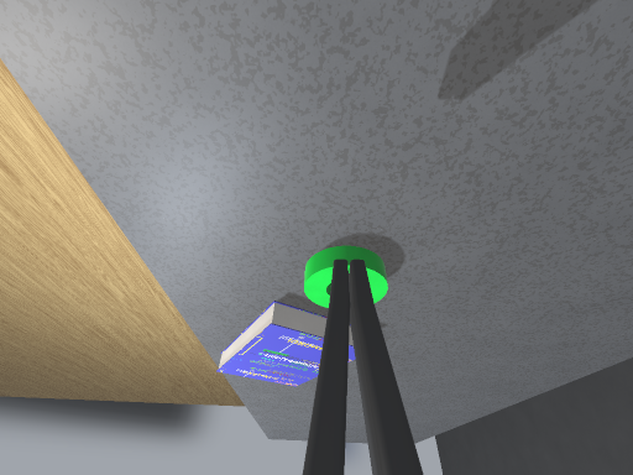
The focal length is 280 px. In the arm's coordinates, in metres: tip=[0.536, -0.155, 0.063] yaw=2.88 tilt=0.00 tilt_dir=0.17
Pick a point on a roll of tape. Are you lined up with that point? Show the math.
Roll of tape: at (323, 272)
Where the gripper would land: (342, 180)
Offset right in the image ≈ -0.012 m
Offset up in the image ≈ -0.072 m
Image right, in the arm's axes = (cos(yaw), sin(yaw)) = (cos(2.88), sin(2.88)) = (-0.966, 0.259)
Image up, in the arm's axes = (-sin(yaw), cos(yaw)) = (-0.259, -0.966)
Move = offset right · image right + offset up · image up = -0.012 · (-0.966, 0.259) + (-0.072) · (-0.259, -0.966) = (0.030, 0.066) m
Goal = tip + move = (0.536, -0.155) + (0.030, 0.066) = (0.566, -0.089) m
Distance to move = √(0.030² + 0.066²) = 0.072 m
Lined up (within 0.02 m)? 0.072 ≥ 0.02, so no
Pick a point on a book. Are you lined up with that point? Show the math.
Book: at (280, 346)
Where the gripper would land: (342, 180)
Offset right in the image ≈ -0.060 m
Offset up in the image ≈ -0.210 m
Image right, in the arm's axes = (cos(yaw), sin(yaw)) = (cos(2.88), sin(2.88)) = (-0.966, 0.259)
Image up, in the arm's axes = (-sin(yaw), cos(yaw)) = (-0.259, -0.966)
Move = offset right · image right + offset up · image up = -0.060 · (-0.966, 0.259) + (-0.210) · (-0.259, -0.966) = (0.112, 0.187) m
Goal = tip + move = (0.536, -0.155) + (0.112, 0.187) = (0.648, 0.032) m
Distance to move = √(0.112² + 0.187²) = 0.218 m
Lined up (within 0.02 m)? 0.218 ≥ 0.02, so no
